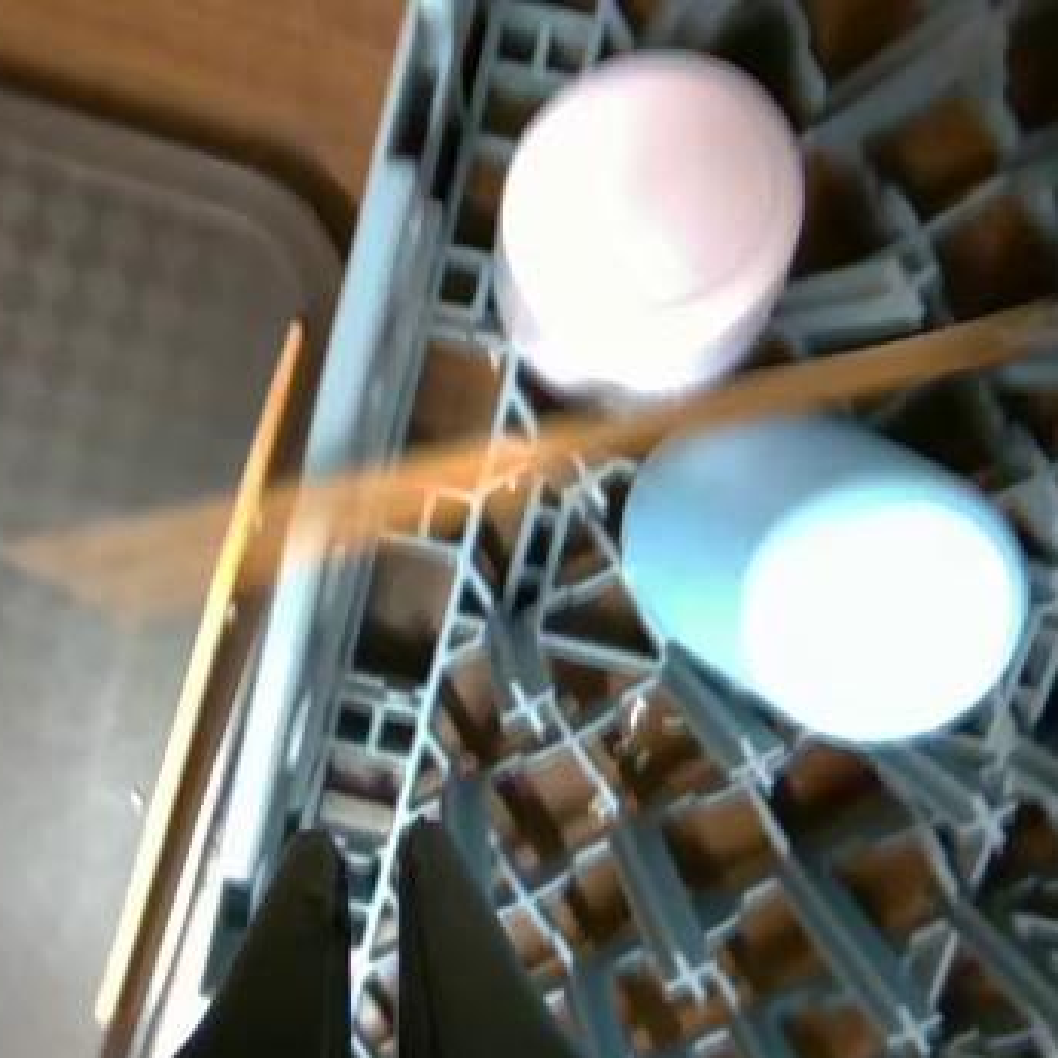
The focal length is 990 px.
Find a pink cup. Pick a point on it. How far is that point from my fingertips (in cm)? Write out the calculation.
Where the fingertips would meet: at (381, 907), depth ≈ 9.5 cm
Pink cup: at (644, 221), depth ≈ 19.1 cm
Forward = object depth - fingertip depth = 19.1 - 9.5 = 9.6 cm
Right of the fingertips ≈ 5.1 cm
Down from the fingertips ≈ -9.7 cm
Distance = √(forward² + right² + down²) = √(9.6² + 5.1² + (-9.7)²) = 14.6 cm
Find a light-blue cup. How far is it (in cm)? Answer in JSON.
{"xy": [827, 580], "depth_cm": 19.6}
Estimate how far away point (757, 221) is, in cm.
18.8
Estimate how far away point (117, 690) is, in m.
0.32
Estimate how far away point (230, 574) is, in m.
0.31
